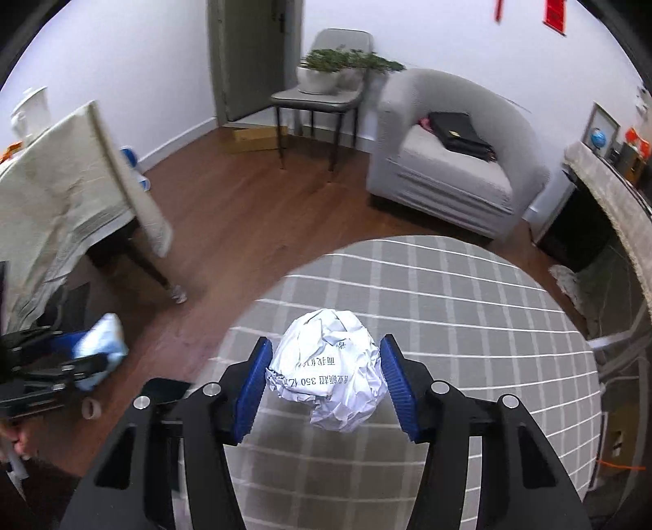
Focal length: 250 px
Q1. Tell me how far into the scene the crumpled white paper ball at (330, 375) sits, measured from the camera. Report lengths in m.
A1. 0.09 m

Q2. The grey checked tabletop at (468, 326) is how far from the spot at pixel (455, 249)? Report lengths in m.
A2. 0.10 m

Q3. Need depth of the grey checked tabletop at (468, 326) from the camera. Report lengths in m.
A3. 0.22 m

Q4. Quick sanity check: the spot at pixel (386, 75) more than 0.6 m out from the camera?
A4. Yes

